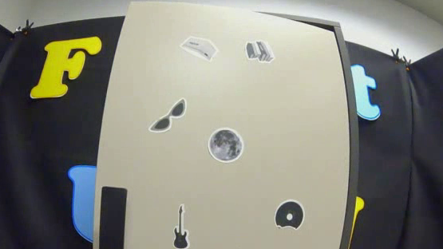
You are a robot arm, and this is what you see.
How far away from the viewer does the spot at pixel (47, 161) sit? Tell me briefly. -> 71.8 cm or so.
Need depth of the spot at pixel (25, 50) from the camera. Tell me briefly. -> Close to 84.5 cm.
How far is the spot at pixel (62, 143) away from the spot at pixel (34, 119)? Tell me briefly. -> Straight line: 17.4 cm.
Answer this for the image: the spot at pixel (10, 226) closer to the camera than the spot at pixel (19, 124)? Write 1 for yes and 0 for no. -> 1
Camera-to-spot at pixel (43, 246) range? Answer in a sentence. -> It's roughly 61.2 cm from the lens.
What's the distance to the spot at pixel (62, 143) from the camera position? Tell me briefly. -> Approximately 73.8 cm.
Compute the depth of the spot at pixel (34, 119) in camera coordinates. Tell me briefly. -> Looks like 75.7 cm.
